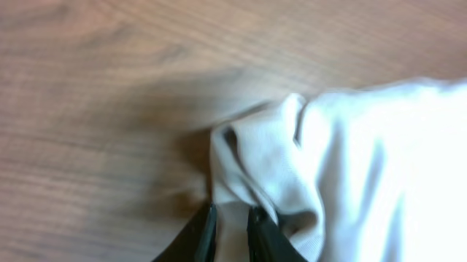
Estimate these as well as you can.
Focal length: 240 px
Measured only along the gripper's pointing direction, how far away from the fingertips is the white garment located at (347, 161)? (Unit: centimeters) 3.9 centimeters
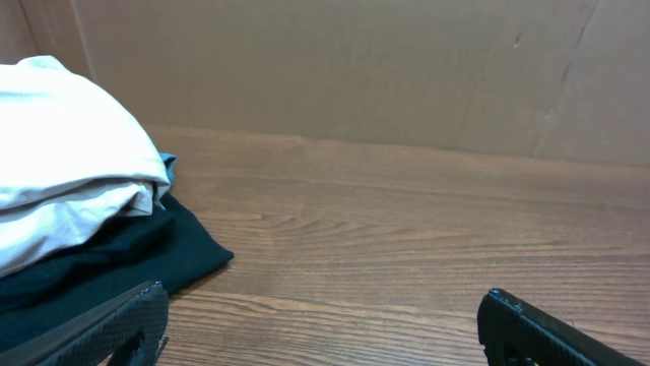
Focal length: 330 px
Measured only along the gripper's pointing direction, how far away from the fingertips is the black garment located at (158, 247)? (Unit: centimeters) 16.6 centimeters
